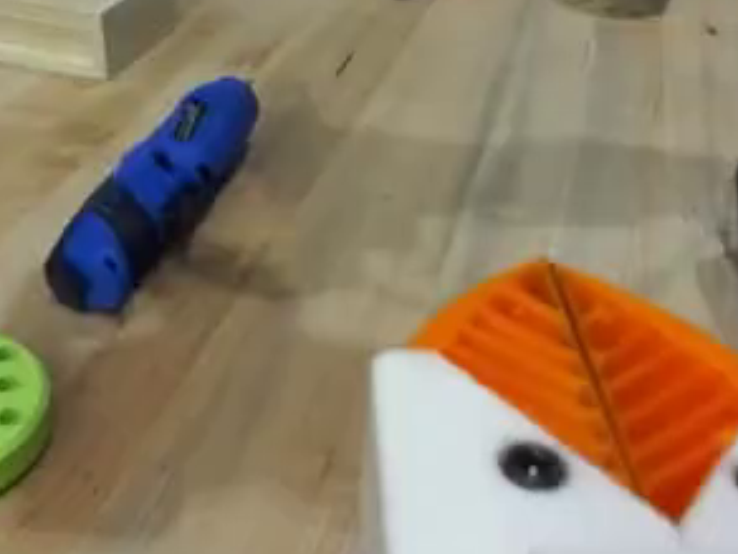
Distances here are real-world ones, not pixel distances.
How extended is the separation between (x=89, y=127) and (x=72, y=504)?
30.5 cm

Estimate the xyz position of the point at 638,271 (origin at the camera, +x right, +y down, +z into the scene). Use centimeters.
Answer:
(14.0, -0.3, 48.9)

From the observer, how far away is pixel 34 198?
51.2cm

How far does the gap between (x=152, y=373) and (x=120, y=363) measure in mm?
16

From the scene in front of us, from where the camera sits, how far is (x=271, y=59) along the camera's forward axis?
2.237ft

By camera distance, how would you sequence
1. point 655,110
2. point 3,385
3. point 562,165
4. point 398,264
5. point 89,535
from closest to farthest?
point 89,535 → point 3,385 → point 398,264 → point 562,165 → point 655,110

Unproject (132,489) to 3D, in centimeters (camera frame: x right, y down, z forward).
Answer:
(-9.0, 8.1, 35.3)

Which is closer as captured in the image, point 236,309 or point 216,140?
point 236,309

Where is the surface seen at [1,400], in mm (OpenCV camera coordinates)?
(-144, 48, 357)

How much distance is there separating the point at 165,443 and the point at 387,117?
0.314 meters

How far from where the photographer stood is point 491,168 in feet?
1.868

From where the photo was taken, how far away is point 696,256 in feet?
1.660

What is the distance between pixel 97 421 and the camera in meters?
0.379

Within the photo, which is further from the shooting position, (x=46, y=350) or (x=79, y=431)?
(x=46, y=350)

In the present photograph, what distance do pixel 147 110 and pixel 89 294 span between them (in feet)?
0.731

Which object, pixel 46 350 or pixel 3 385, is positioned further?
pixel 46 350

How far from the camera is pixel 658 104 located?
65.7cm

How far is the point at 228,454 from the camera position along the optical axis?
0.371m

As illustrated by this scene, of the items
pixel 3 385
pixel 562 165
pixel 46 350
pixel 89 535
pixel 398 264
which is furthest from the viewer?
pixel 562 165

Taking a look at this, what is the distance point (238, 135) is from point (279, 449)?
0.220 metres

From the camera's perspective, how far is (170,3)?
70.4 cm

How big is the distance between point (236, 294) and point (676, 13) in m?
0.544

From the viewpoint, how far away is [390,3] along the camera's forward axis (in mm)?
790
